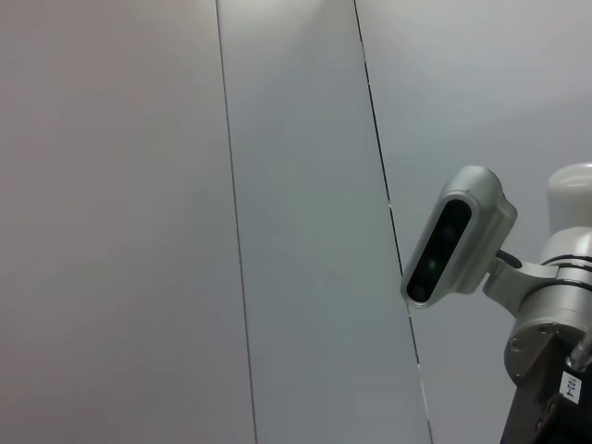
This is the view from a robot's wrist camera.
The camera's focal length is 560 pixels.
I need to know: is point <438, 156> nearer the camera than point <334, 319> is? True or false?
false

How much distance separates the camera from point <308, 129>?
84.5 cm

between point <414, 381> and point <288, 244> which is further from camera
point <414, 381>

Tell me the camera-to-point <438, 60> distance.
96.5 cm

